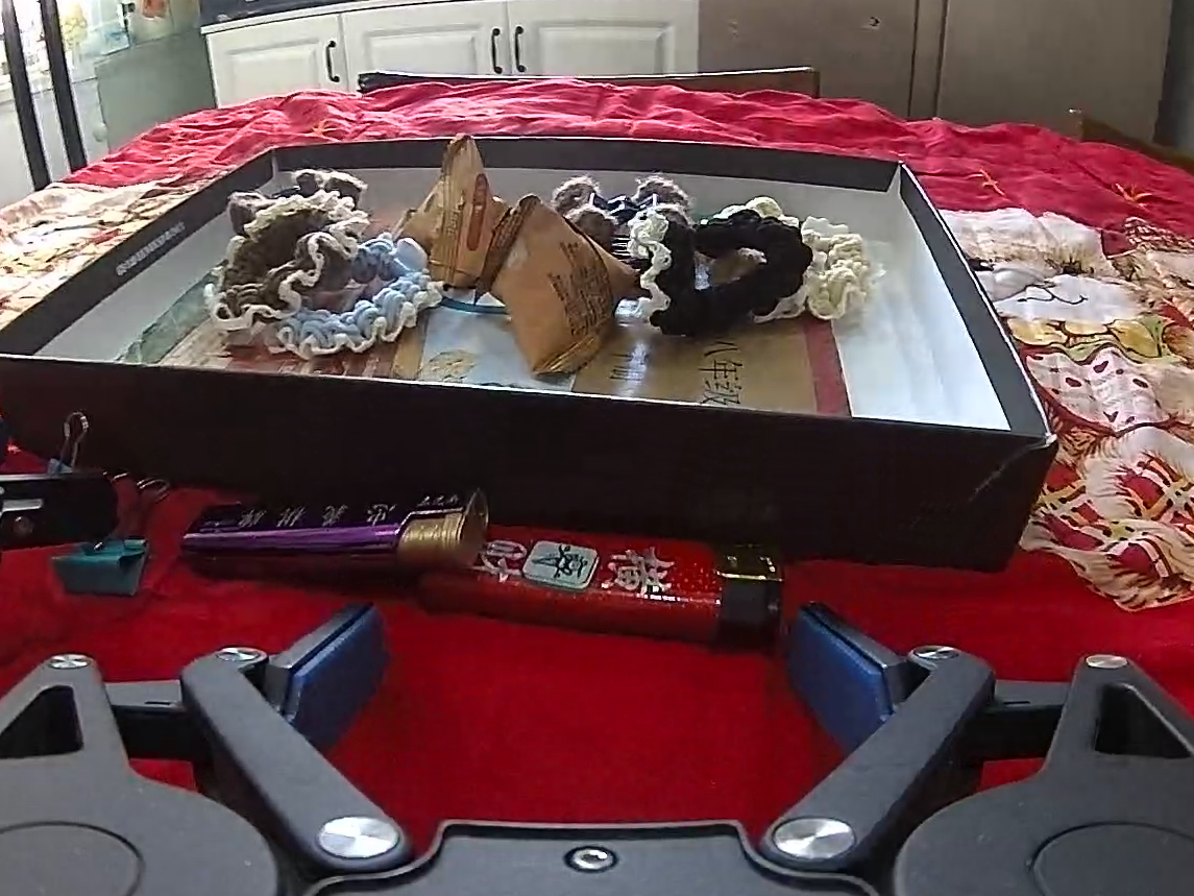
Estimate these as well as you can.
Tell me how far it is between the red lighter located at (603, 583) and the black box located at (933, 475). Roughly is fine.
Around 76 mm
How big is the red lighter located at (603, 583) along its longest side? Roughly is fine.
Around 68 mm
